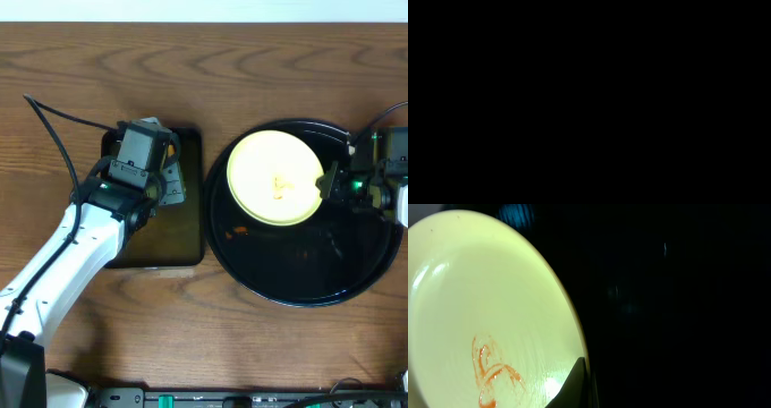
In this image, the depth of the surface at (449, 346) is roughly 0.139 m.
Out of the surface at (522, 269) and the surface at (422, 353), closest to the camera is the surface at (522, 269).
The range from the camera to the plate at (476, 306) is 0.129 m.
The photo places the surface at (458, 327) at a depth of 0.135 m.
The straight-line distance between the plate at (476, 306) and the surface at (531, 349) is 0.052 m.
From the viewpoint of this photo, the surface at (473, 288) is 0.128 m away.
